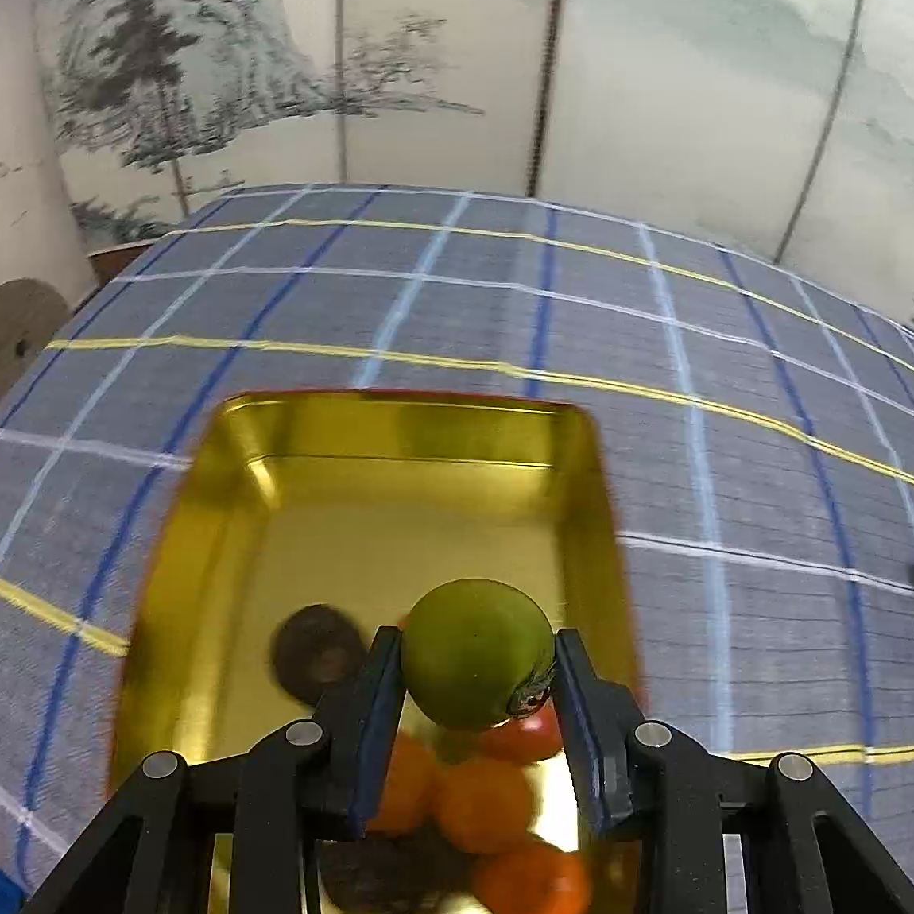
object width the round green fruit @ [474, 664]	3.4 centimetres
the dark brown fruit @ [315, 652] distance from viewpoint	16.5 centimetres
the open gold tin distance to camera	23.9 centimetres
